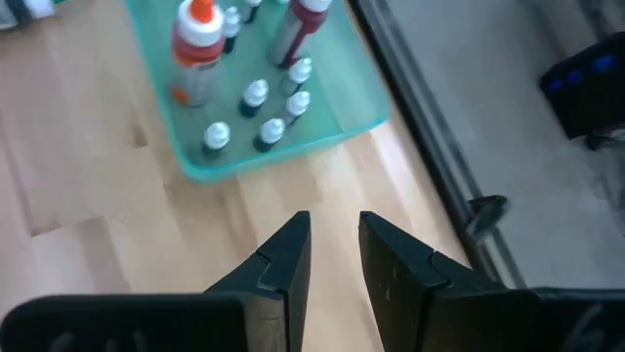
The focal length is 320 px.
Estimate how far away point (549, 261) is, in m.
1.719
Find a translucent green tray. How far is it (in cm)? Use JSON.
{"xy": [348, 109], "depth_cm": 34.1}
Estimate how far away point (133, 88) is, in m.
0.269
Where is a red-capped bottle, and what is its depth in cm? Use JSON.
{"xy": [198, 35], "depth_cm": 20.4}
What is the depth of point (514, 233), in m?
1.676
